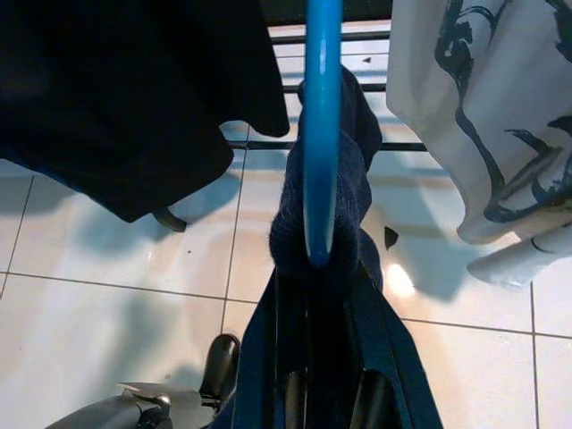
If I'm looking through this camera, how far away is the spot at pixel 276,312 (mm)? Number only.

72

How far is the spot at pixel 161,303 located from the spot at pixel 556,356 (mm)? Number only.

741

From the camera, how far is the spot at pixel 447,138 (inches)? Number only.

18.1

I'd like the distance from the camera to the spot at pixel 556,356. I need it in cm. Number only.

61.2

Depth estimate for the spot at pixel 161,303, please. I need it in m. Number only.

0.751

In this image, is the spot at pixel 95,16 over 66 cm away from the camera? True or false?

False.

